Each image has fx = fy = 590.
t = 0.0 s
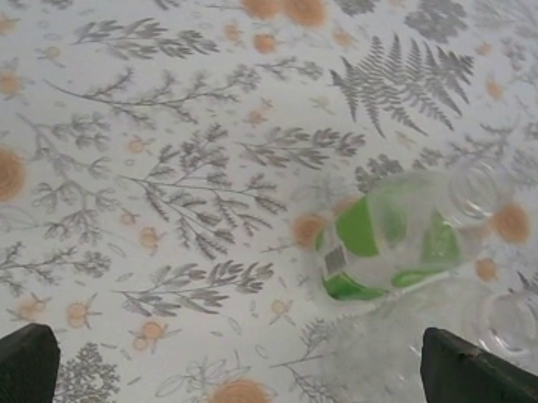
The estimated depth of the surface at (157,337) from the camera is 36.6 cm.
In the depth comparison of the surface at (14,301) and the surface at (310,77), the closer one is the surface at (14,301).
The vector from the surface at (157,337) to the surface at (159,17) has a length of 24.7 cm.
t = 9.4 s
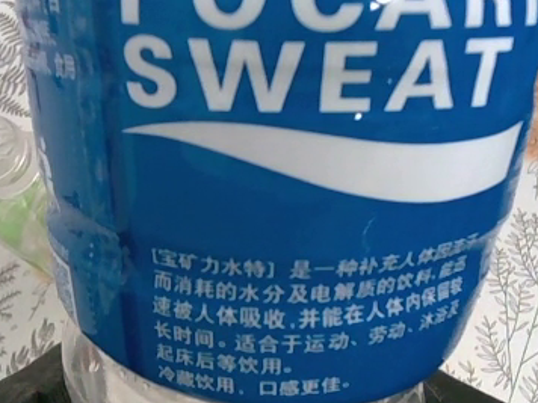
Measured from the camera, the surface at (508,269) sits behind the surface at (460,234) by 31.1 cm.
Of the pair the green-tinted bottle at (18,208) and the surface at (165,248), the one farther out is the green-tinted bottle at (18,208).
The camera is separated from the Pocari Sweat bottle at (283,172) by 5.7 cm.
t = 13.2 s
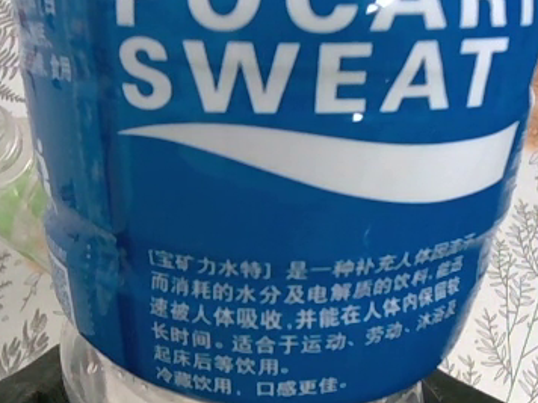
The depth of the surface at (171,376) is 6.2 cm.
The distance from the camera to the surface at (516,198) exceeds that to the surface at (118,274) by 32.8 cm.
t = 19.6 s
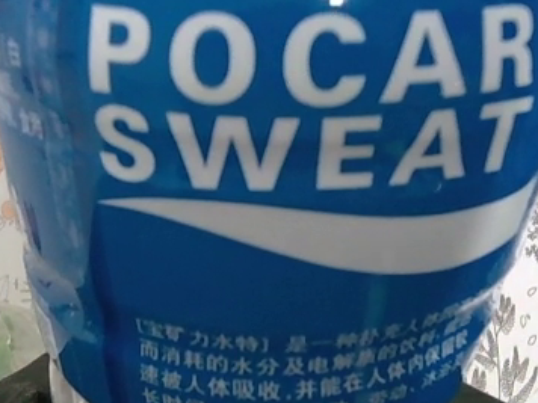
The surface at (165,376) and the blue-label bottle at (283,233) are 2.1 cm apart.
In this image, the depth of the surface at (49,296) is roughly 6.7 cm.
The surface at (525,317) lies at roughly 30.8 cm from the camera.
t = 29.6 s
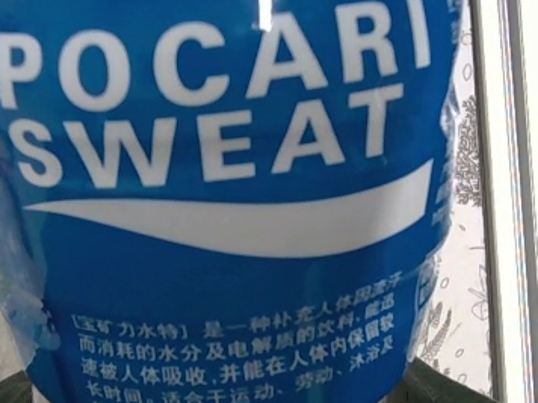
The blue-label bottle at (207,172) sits 6.2 cm from the camera.
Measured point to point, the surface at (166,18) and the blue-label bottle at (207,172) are 1.5 cm apart.
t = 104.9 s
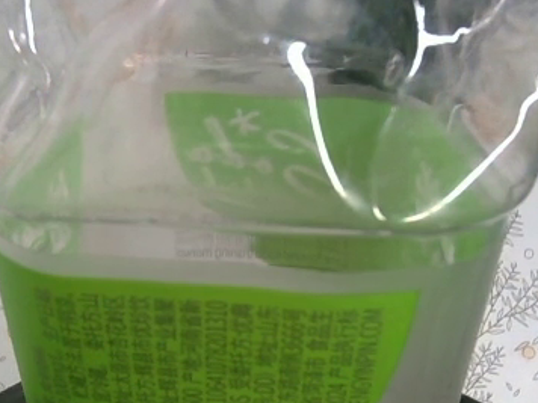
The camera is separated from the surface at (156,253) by 4.0 cm.
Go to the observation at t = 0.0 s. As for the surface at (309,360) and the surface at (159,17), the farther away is the surface at (159,17).
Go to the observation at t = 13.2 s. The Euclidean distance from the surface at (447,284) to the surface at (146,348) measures 3.4 cm.
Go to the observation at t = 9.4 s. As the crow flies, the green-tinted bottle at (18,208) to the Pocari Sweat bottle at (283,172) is 24.2 cm.
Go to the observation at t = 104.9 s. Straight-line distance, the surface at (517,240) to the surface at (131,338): 38.1 cm.
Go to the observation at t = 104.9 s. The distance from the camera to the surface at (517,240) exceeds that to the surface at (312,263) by 34.3 cm.
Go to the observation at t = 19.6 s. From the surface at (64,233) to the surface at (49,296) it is 1.1 cm.
